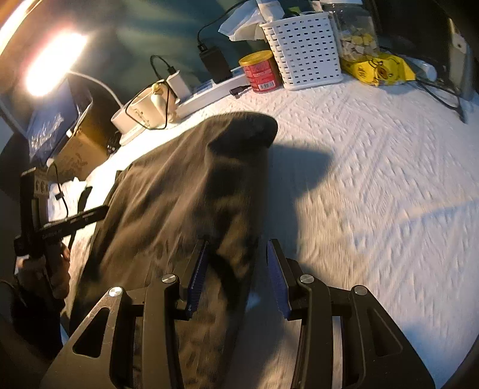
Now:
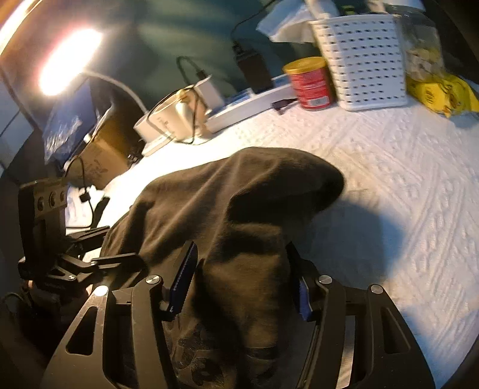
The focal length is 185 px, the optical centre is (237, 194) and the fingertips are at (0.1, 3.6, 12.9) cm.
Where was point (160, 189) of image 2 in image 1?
[146, 161]
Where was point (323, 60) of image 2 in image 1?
[271, 52]
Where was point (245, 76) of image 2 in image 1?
[208, 69]
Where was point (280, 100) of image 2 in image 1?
[237, 86]
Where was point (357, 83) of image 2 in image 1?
[297, 68]
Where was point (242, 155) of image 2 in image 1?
[207, 121]
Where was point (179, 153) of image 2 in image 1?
[154, 137]
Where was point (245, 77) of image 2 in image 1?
[208, 70]
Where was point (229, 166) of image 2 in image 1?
[197, 129]
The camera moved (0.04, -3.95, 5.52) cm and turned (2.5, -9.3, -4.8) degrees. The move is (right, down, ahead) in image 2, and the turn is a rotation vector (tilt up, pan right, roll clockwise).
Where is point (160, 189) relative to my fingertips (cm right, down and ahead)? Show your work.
Same point in image 1: (146, 161)
Lens distortion: too large to triangulate
Depth by eye ≈ 17.8 cm
Right of the camera ≈ -7.9 cm
Down from the camera ≈ -0.5 cm
Offset = (right, down, depth) - fingertips = (-7.9, -0.5, 17.8) - (0.1, 3.6, 12.9) = (-8.0, -4.1, 4.9) cm
Between the fingers? no
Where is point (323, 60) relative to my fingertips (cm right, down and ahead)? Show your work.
Same point in image 1: (271, 52)
Lens distortion: too large to triangulate
Depth by eye ≈ 16.1 cm
Right of the camera ≈ 10.4 cm
Down from the camera ≈ -16.2 cm
Offset = (right, down, depth) - fingertips = (10.4, -16.2, 16.1) - (0.1, 3.6, 12.9) = (10.3, -19.8, 3.2) cm
Between the fingers? no
